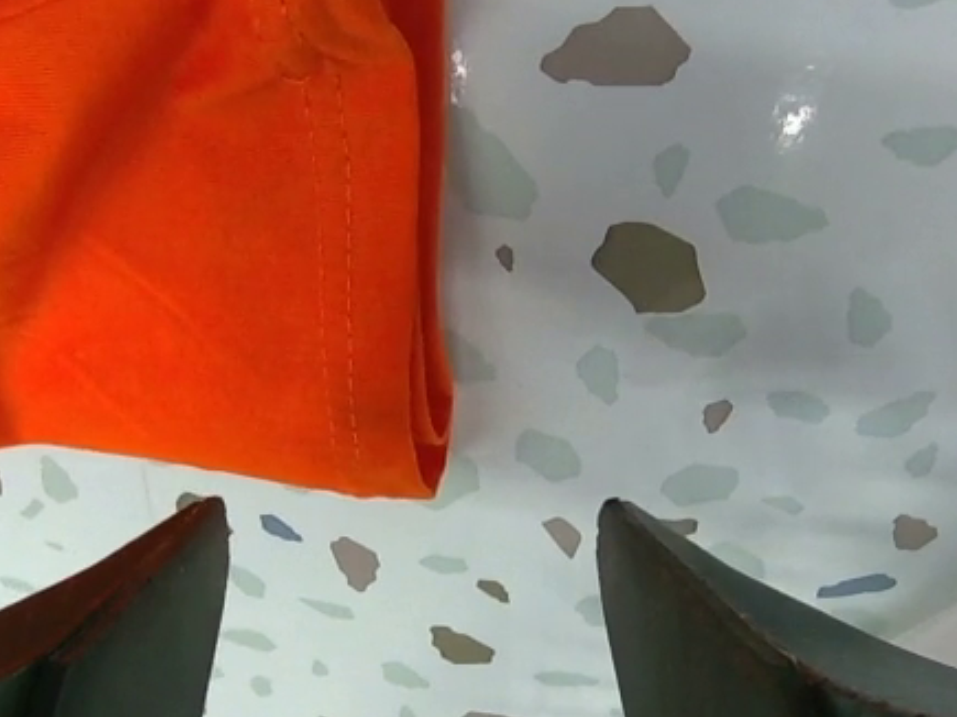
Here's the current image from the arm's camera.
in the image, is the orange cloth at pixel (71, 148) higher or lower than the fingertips Higher
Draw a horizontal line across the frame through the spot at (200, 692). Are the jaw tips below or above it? Above
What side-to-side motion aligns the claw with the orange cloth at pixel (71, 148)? Left by 0.056 m
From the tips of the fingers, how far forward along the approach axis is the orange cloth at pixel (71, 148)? 0.042 m
